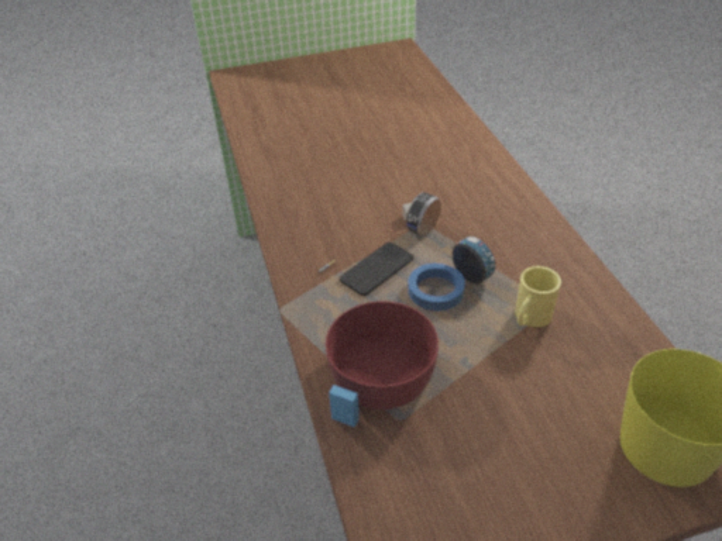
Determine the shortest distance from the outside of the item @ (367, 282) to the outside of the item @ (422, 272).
0.035 meters
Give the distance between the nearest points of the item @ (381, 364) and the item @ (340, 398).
0.013 meters
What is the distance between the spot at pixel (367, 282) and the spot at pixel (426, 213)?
0.188 meters
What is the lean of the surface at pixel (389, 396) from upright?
8 degrees
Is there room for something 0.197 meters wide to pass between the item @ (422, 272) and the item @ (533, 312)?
no
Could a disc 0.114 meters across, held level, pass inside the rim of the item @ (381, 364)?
yes
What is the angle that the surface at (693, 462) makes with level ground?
84 degrees
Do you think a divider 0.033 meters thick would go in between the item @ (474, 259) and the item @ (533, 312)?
yes
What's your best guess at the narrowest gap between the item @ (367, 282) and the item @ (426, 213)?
0.040 meters
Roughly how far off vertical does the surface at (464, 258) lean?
0 degrees
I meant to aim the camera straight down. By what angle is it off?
47 degrees
